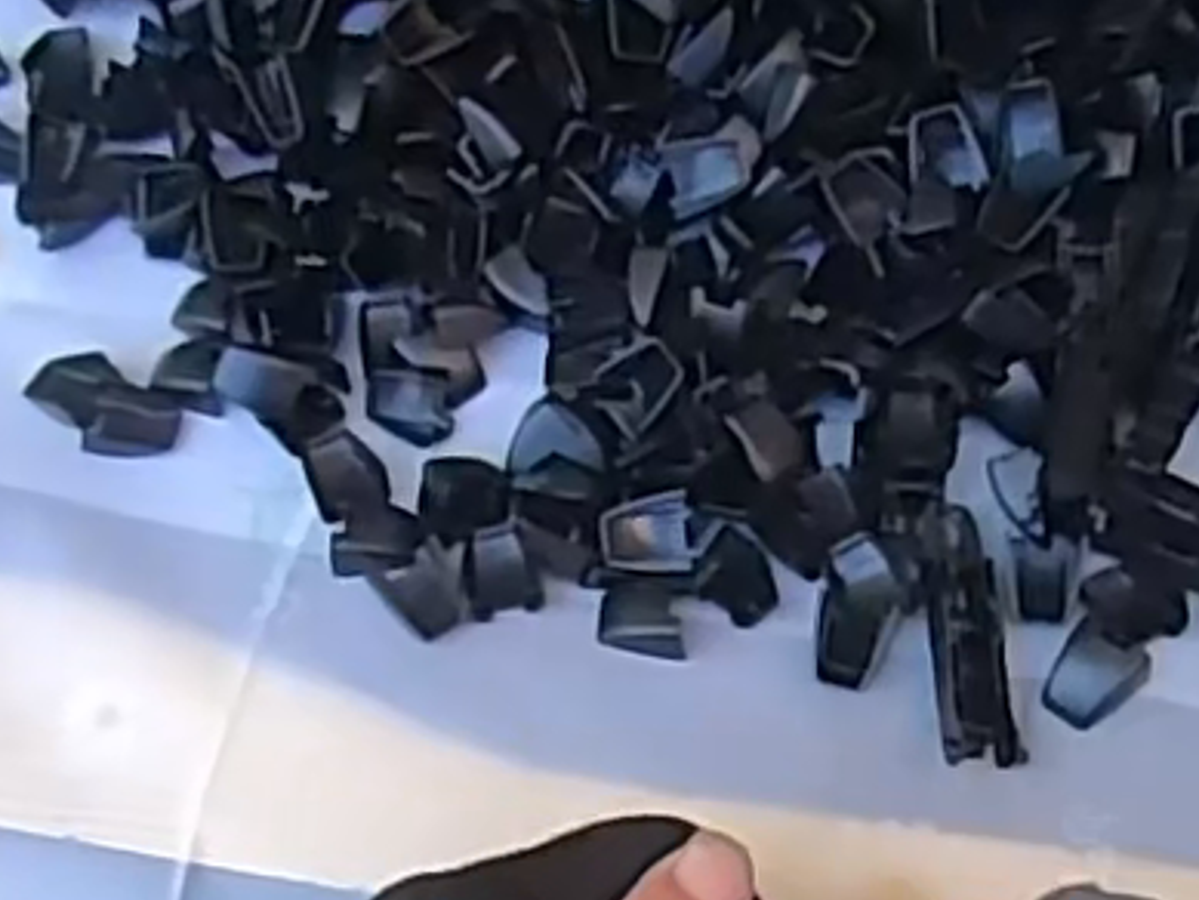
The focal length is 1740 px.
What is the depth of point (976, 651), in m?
0.41
